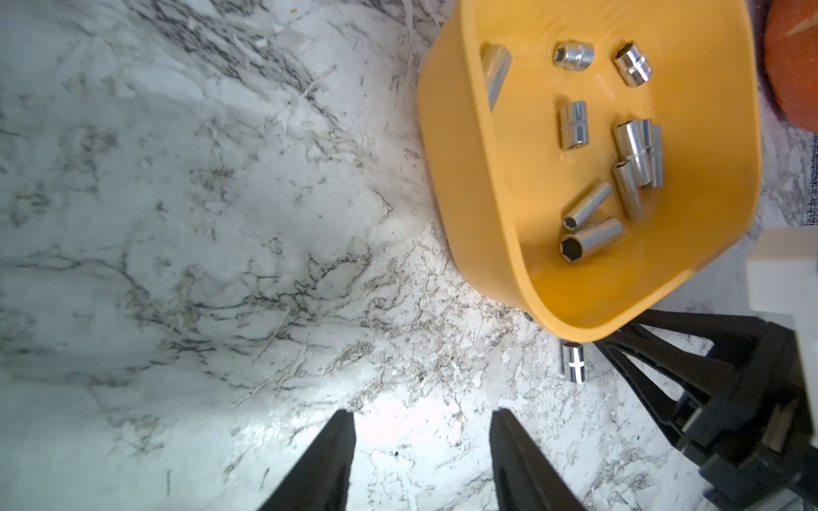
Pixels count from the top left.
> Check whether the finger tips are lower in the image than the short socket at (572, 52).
Yes.
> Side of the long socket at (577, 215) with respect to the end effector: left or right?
I'm going with right.
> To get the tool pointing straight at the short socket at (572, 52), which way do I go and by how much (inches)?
Move 4.1in to the right and 4.6in up to align with the short socket at (572, 52).
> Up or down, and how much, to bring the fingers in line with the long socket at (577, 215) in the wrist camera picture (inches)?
1.0in up relative to the gripper axis.
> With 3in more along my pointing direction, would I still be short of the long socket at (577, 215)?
yes
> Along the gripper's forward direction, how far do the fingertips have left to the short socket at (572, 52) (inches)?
6.4in more.
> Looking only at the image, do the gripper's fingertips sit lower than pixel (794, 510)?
No.
